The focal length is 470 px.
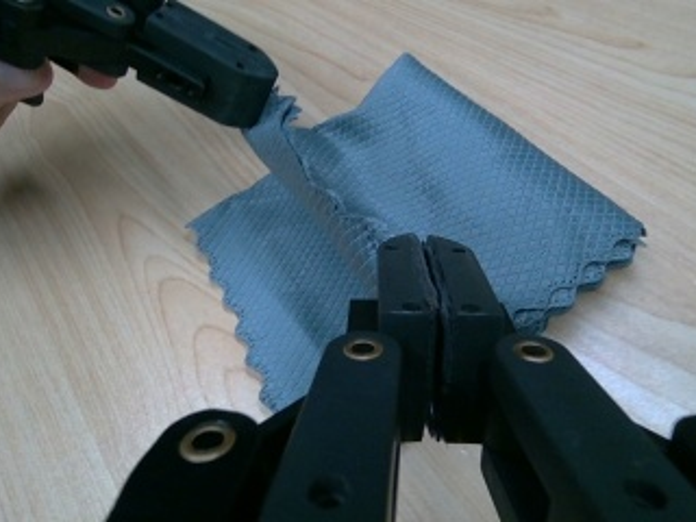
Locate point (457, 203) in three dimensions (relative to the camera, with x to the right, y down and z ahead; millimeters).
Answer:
(36, -19, 152)

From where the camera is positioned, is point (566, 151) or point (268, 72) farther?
point (566, 151)

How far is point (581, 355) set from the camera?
0.139 m

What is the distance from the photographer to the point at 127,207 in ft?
0.714

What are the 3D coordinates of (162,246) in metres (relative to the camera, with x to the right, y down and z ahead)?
(-0.076, -0.006, 0.200)

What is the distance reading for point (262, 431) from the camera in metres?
0.062

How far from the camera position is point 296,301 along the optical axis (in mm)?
170

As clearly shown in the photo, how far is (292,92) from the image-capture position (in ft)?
0.780

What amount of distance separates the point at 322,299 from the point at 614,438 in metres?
0.123

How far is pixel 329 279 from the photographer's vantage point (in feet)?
0.565

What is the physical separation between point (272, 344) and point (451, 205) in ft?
0.248

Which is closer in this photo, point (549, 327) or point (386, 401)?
point (386, 401)

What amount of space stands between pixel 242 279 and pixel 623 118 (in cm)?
16.5

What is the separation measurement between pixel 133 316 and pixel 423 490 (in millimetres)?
123

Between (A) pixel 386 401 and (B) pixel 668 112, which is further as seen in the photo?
(B) pixel 668 112

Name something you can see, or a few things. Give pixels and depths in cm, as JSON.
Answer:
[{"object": "cloth", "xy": [477, 177], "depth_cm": 15.2}]

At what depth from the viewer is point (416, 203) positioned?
16.0 centimetres

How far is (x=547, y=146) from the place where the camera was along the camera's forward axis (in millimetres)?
185
